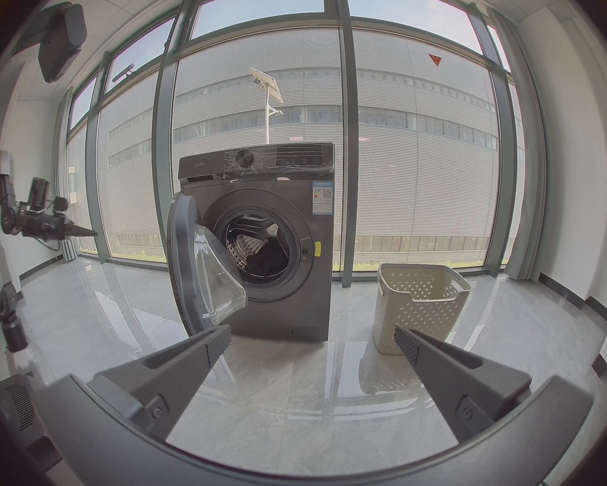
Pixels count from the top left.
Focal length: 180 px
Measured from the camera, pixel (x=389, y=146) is 0.98 m away.
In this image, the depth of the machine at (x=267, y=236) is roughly 0.66 m.
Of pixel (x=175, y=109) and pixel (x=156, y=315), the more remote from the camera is pixel (x=175, y=109).
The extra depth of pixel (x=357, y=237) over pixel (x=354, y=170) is 0.23 m.
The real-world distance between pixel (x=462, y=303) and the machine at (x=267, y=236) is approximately 0.81 m.
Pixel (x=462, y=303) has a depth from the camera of 0.51 m.
